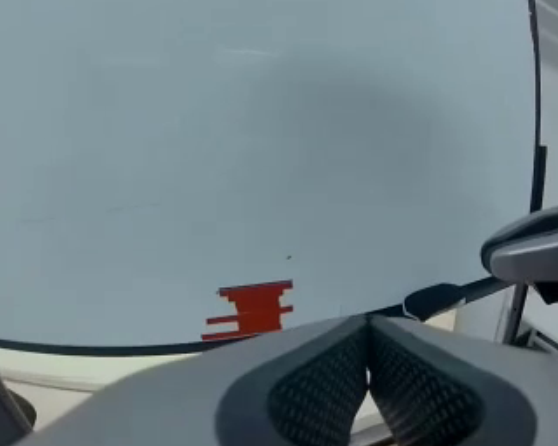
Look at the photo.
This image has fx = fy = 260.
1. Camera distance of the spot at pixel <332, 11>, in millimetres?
About 312 mm from the camera.
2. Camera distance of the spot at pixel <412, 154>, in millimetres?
About 380 mm from the camera.
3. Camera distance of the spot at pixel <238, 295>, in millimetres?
About 401 mm from the camera.
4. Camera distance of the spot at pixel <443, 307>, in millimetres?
About 398 mm from the camera.
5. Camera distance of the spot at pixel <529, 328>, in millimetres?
About 846 mm from the camera.
